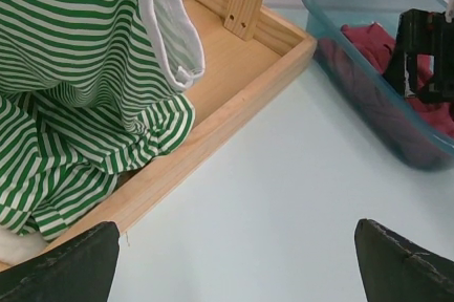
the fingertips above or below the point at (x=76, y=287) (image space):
Above
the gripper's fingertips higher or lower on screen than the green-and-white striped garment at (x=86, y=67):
Lower
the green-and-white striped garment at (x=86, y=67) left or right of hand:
Left
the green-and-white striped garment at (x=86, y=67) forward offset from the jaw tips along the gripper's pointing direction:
13.2 cm
